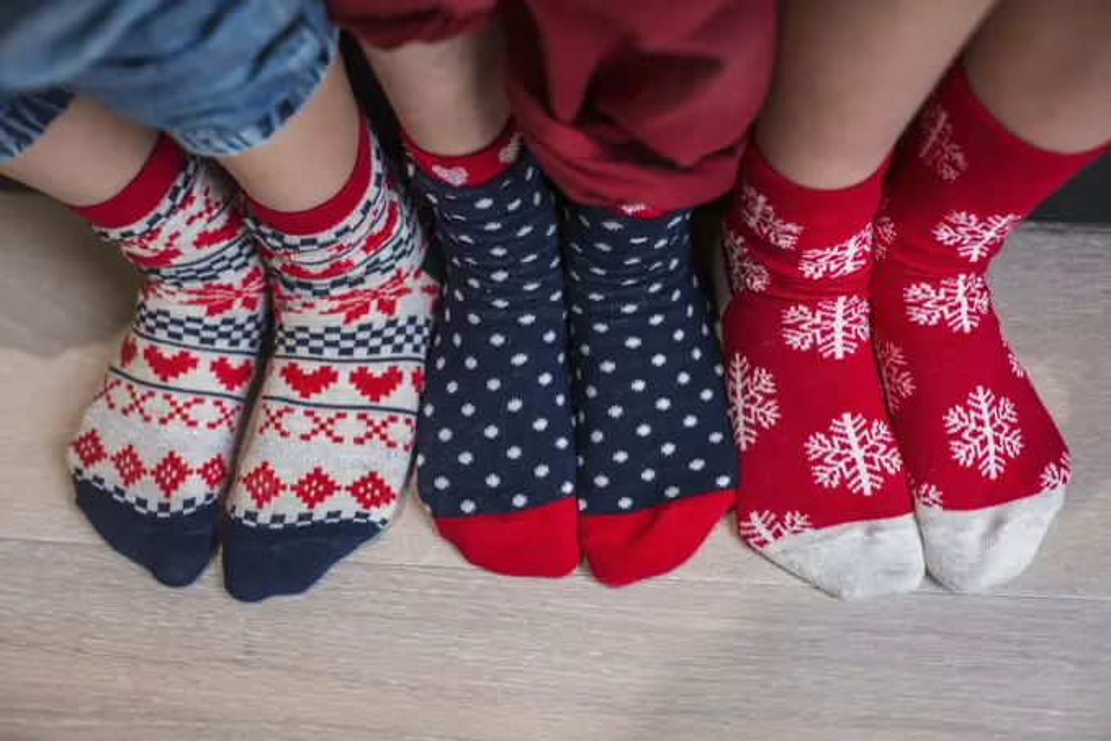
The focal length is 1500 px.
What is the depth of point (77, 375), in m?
0.780
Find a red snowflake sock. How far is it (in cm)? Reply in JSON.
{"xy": [812, 390], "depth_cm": 72.6}
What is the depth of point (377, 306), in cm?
74.7
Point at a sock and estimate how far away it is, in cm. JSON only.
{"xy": [332, 383], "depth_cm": 74.3}
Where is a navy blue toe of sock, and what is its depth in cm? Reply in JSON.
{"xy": [287, 556], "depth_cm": 71.3}
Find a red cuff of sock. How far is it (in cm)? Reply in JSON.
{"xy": [329, 206], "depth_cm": 66.9}
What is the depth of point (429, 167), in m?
0.659
